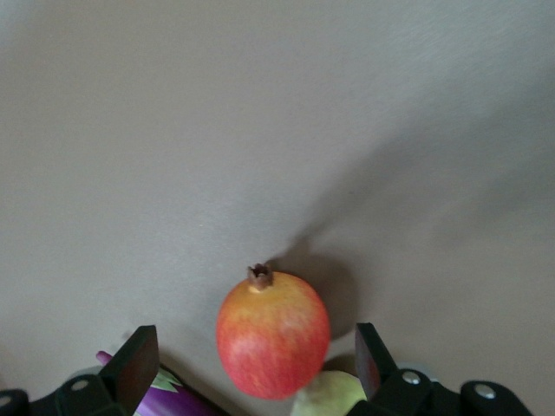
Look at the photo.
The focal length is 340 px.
fingers-to-red fruit @ [274, 334] vertical offset, tool frame:
Down by 1.1 centimeters
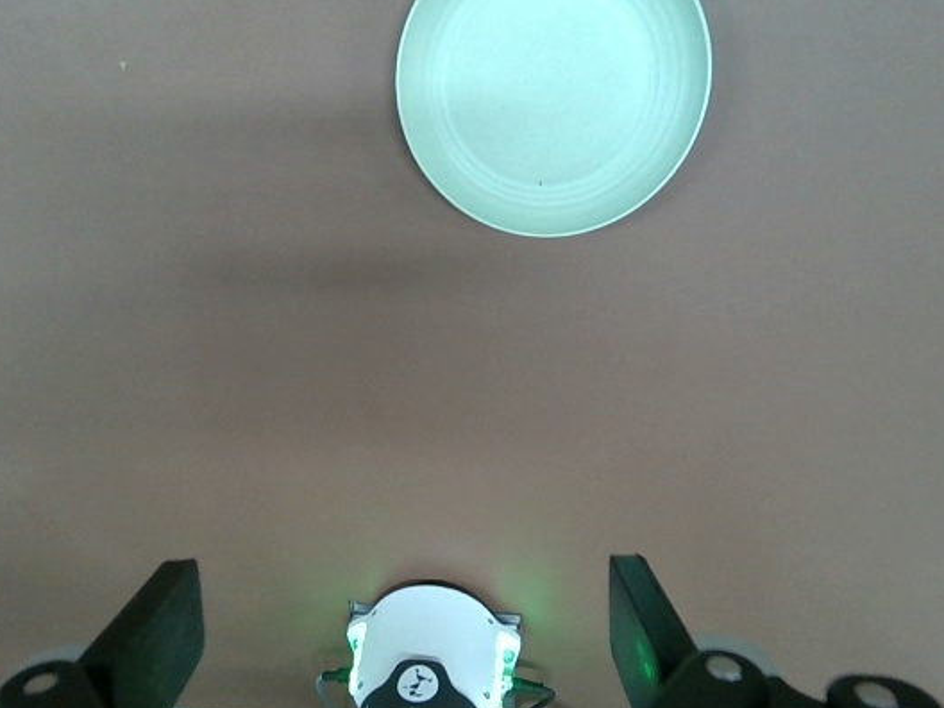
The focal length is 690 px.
fingers-to-green plate @ [556, 75] vertical offset, tool frame:
Up by 19.7 centimeters
